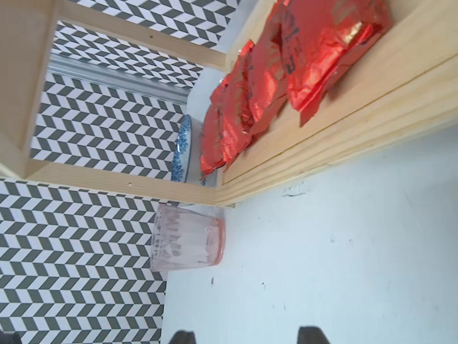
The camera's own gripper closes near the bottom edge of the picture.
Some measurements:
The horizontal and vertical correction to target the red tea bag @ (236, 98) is 9 mm right and 30 mm up.
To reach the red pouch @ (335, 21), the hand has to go right.
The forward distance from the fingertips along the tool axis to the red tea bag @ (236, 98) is 169 mm.
